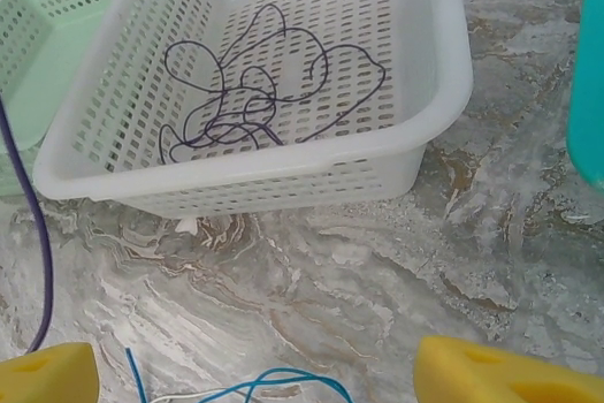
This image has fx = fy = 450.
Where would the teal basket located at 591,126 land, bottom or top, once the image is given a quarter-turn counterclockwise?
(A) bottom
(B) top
B

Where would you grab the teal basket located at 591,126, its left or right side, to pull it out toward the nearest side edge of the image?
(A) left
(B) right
B

